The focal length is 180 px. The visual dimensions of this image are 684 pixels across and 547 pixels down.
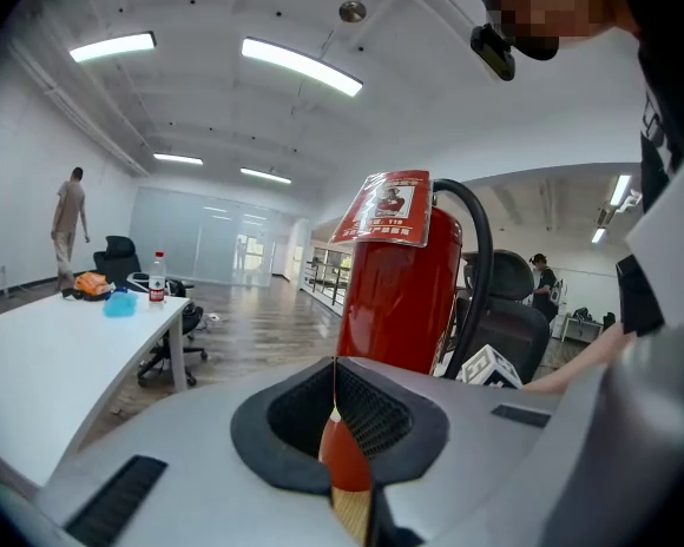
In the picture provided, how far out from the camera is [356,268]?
19.3 centimetres

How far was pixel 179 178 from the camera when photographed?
337.1 centimetres

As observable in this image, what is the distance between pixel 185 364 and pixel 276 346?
996 mm

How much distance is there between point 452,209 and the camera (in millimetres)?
4831

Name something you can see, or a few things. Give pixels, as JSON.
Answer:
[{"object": "bottle", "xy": [158, 278]}]

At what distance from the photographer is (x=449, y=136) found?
1719 mm

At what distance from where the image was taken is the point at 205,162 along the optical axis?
3.641 meters

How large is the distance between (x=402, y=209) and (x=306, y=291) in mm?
5352

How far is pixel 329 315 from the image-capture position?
353.8 centimetres

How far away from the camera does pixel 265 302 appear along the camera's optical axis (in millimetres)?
3575

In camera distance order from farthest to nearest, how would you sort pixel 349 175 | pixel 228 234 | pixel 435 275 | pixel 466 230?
pixel 466 230 > pixel 228 234 > pixel 349 175 > pixel 435 275

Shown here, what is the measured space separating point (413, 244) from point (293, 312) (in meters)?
3.339

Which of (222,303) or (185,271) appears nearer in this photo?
(222,303)

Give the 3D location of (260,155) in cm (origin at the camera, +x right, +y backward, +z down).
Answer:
(-212.9, -388.4, -312.7)

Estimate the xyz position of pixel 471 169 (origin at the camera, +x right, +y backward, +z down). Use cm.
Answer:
(141.8, -154.1, -112.8)

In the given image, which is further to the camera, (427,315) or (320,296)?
(320,296)

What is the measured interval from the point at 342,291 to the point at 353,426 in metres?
4.458

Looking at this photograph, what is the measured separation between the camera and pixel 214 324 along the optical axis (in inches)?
79.57
